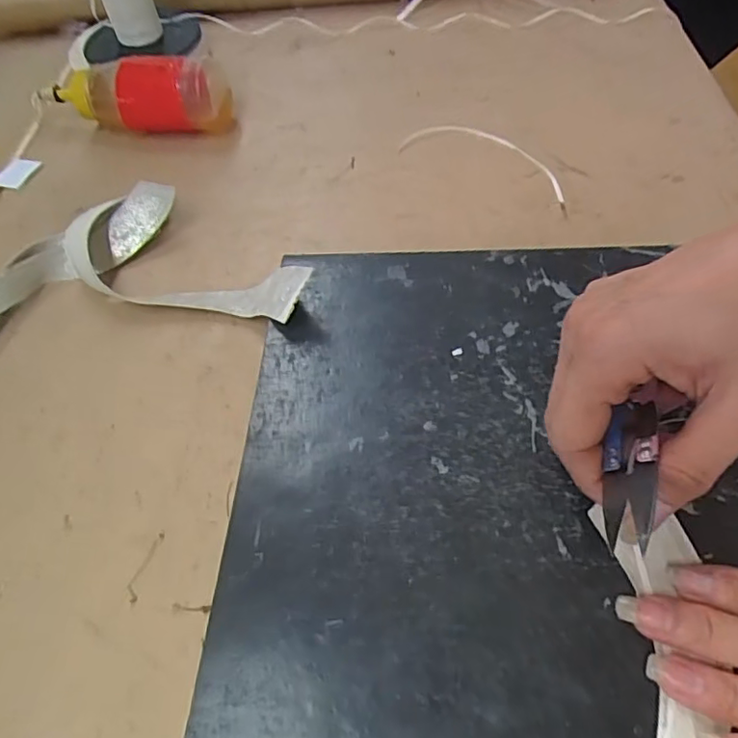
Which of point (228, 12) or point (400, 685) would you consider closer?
point (400, 685)

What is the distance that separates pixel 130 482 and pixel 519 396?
7.43 inches

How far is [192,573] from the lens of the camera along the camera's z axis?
254 millimetres

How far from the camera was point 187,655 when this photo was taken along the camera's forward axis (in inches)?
9.23

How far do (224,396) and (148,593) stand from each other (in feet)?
0.33

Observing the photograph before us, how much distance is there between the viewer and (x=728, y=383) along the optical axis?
0.19 meters

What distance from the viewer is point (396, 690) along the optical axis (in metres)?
0.20

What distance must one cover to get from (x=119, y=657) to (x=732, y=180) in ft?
1.39

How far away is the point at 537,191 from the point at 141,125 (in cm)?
29.2

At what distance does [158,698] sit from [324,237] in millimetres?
261

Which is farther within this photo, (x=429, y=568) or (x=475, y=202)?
(x=475, y=202)

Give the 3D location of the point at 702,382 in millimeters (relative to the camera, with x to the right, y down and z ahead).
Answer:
(114, 5, 200)

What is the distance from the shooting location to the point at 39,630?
24.4 centimetres

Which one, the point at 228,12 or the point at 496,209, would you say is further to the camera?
the point at 228,12

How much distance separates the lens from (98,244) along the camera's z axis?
1.197ft

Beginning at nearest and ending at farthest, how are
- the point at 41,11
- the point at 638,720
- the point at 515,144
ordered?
the point at 638,720
the point at 515,144
the point at 41,11

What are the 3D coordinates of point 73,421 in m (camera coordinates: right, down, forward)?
(-0.154, 0.027, 0.306)

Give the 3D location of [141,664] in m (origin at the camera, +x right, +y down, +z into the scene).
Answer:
(-0.092, 0.119, 0.235)

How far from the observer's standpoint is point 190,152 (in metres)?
0.44

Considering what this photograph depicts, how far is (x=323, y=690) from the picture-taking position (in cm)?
20.5

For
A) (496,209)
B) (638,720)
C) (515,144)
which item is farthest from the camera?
(515,144)

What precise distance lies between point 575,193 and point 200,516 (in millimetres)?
294

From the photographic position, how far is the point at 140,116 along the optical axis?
427mm
